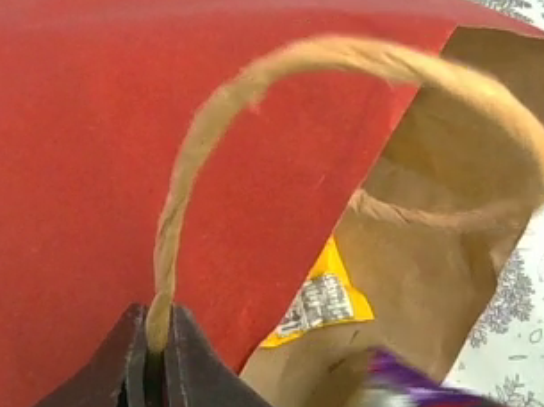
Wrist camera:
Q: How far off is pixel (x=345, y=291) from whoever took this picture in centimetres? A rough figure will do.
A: 34
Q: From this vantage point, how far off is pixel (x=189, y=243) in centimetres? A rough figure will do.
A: 17
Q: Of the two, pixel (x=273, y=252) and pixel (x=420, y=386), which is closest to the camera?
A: pixel (x=273, y=252)
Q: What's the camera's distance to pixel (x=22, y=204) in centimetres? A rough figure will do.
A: 19
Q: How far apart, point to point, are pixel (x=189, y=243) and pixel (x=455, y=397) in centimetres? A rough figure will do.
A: 13
